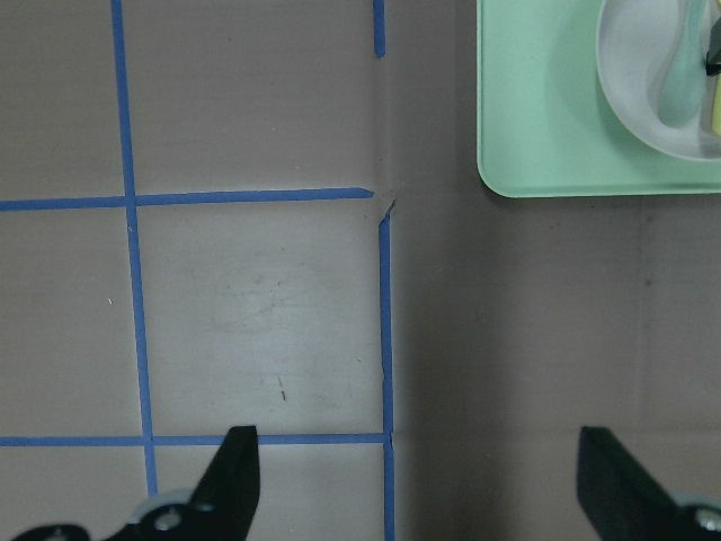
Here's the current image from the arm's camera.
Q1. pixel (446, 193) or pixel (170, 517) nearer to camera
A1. pixel (170, 517)

